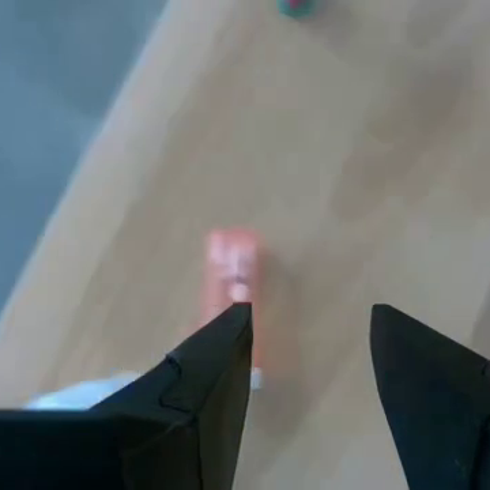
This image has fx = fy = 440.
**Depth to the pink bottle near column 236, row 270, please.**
About 19.7 centimetres.

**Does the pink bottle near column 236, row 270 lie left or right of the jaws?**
Left.

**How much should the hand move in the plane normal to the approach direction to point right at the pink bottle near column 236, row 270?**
Left: 3.0 centimetres, down: 2.1 centimetres.

